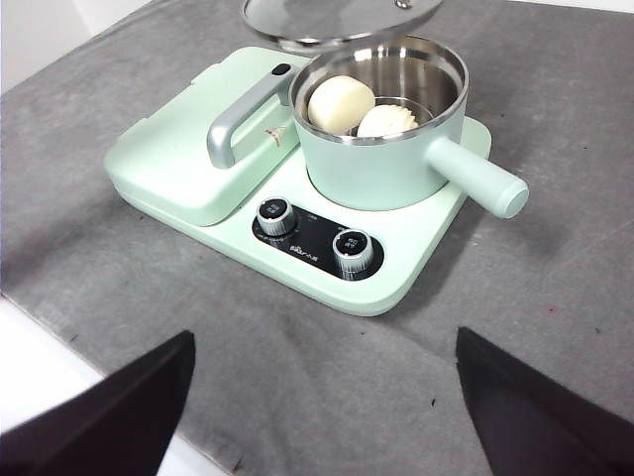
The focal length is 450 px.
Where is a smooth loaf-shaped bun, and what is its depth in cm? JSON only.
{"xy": [342, 99], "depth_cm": 41.9}
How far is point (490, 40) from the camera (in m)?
0.662
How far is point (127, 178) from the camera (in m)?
0.452
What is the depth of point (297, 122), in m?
0.380
